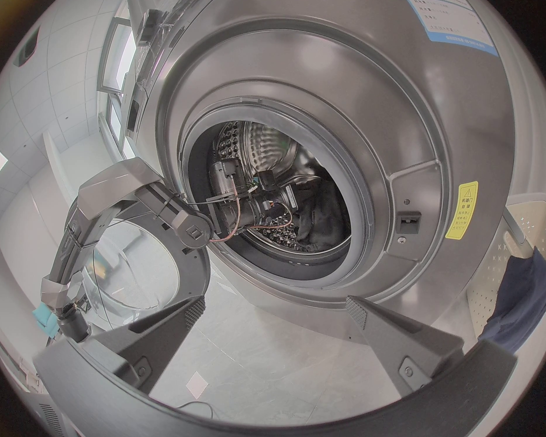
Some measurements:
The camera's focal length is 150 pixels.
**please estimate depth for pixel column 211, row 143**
23.2cm

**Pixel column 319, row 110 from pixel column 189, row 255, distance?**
37.7cm

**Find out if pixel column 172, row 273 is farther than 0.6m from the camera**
Nope

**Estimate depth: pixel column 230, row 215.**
23.2cm

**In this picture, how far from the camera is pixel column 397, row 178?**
9.7cm

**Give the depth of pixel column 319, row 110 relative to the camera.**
9.9cm

